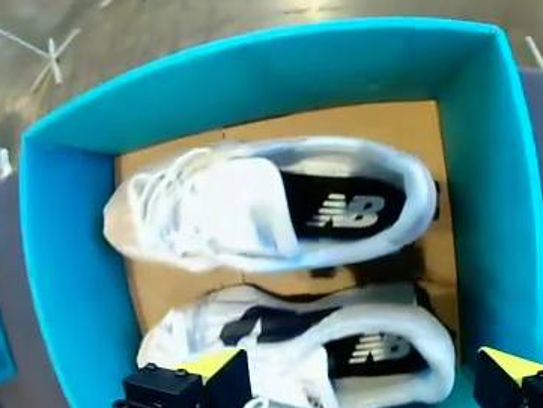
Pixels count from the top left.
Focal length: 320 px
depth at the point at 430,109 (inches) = 11
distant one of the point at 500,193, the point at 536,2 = point at 536,2
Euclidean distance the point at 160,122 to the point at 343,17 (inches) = 44
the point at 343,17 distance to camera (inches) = 43
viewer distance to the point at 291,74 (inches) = 8
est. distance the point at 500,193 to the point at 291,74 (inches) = 7
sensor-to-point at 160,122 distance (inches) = 11
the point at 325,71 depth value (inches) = 8
